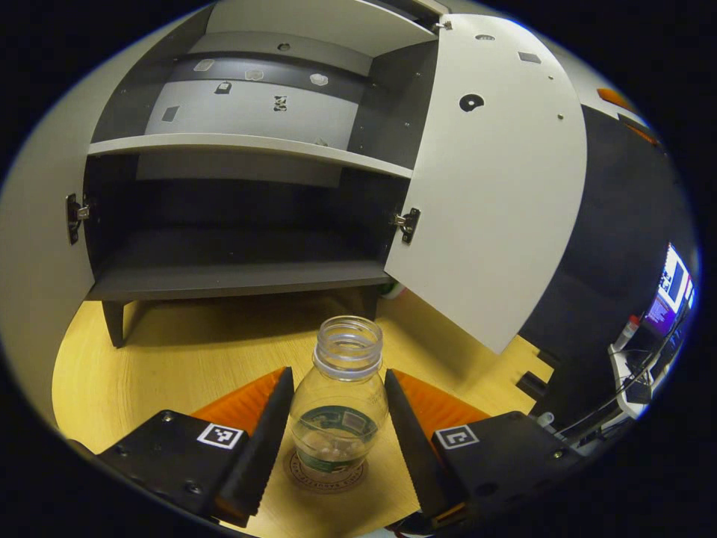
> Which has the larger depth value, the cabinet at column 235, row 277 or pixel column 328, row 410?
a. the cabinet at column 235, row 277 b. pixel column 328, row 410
a
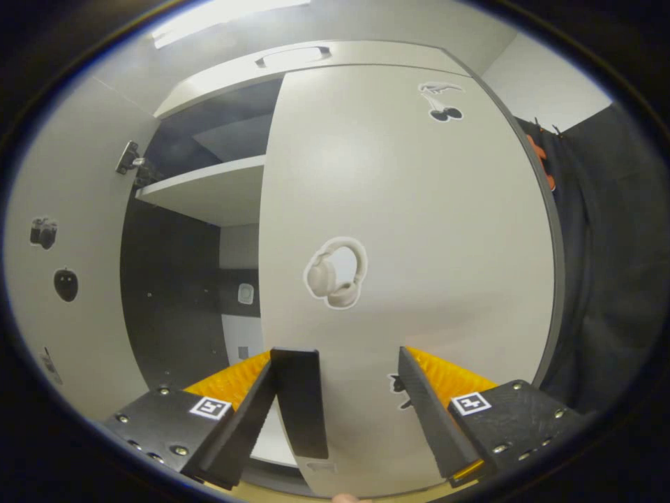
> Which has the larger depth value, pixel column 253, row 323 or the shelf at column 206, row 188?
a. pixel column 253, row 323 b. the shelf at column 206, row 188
a
